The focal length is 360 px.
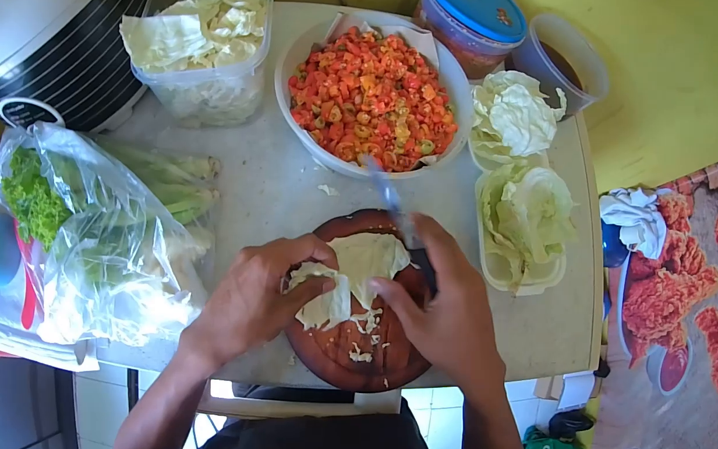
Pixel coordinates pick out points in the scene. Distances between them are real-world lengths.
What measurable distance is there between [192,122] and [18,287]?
0.314m

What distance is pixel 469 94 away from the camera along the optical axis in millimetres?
389

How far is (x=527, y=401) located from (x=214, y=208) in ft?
5.175

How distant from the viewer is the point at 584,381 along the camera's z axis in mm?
1204

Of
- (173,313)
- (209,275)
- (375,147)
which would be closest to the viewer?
(173,313)

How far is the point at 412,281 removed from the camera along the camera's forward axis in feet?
1.214

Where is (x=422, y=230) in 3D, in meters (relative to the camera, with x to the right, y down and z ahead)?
(0.056, 0.005, 0.312)

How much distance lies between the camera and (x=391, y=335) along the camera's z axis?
0.349m

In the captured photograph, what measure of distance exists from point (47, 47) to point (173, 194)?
0.193 meters

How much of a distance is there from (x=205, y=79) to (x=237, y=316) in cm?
21.4

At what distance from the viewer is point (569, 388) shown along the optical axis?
3.891 ft

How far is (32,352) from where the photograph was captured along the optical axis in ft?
0.898

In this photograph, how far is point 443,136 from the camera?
0.396 metres

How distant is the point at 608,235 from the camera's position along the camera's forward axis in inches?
47.01

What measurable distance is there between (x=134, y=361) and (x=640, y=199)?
5.136 feet

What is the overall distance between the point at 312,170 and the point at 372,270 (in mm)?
132

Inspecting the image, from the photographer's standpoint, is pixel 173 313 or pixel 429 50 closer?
pixel 173 313

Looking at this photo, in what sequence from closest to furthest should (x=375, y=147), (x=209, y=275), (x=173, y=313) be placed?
(x=173, y=313) < (x=209, y=275) < (x=375, y=147)

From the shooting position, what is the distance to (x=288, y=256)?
0.912ft

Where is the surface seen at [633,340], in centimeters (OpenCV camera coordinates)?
(120.7, 45.6, 114.4)

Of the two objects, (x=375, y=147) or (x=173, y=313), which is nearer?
(x=173, y=313)

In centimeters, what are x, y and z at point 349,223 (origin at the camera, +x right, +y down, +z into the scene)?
(-1.0, -0.1, 37.1)

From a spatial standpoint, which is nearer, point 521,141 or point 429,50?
point 521,141
